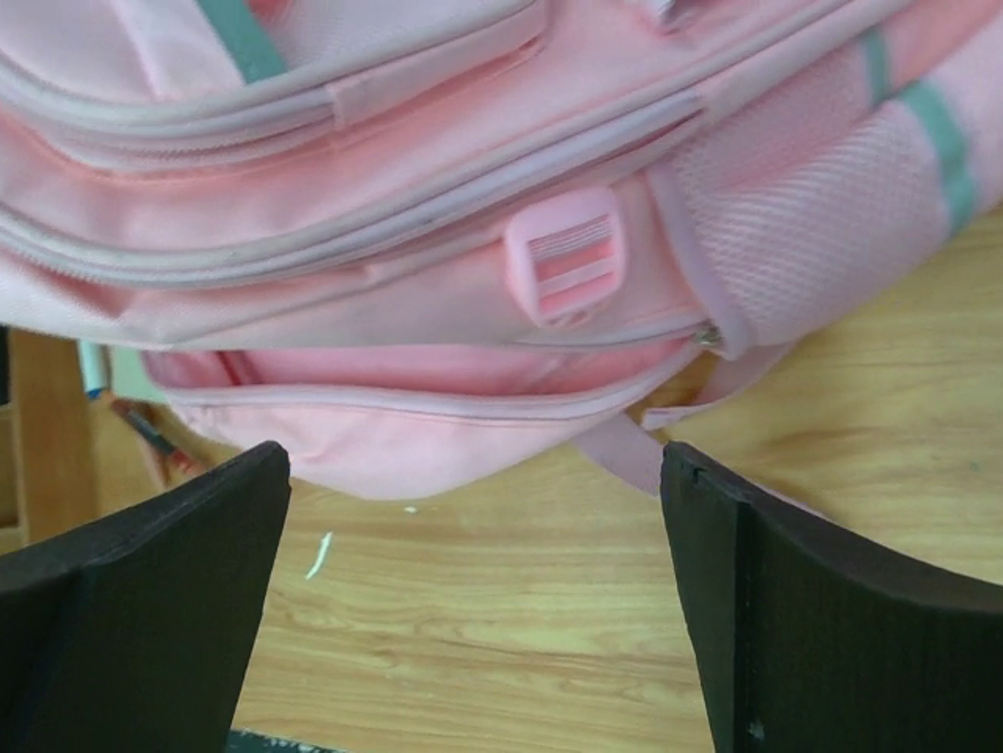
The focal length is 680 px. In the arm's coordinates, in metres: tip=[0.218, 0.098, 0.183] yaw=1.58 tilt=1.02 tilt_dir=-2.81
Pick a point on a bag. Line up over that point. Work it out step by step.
Bag: at (425, 212)
Where the gripper would land: (647, 444)
Error right in the picture ≈ -0.009 m
Error up in the picture ≈ 0.056 m
Picture right, in the arm's axes = (cos(yaw), sin(yaw)) = (cos(1.58), sin(1.58)) = (-0.009, 1.000)
Picture up, in the arm's axes = (-sin(yaw), cos(yaw)) = (-1.000, -0.009)
Move = error right * picture right + error up * picture up = -0.009 * (-0.009, 1.000) + 0.056 * (-1.000, -0.009) = (-0.056, -0.010) m
Goal = tip + move = (0.218, 0.098) + (-0.056, -0.010) = (0.162, 0.088) m
Length of the move = sqrt((-0.056)^2 + (-0.010)^2) = 0.057 m
Lined up already (within 0.02 m)? 0.057 >= 0.02, so no
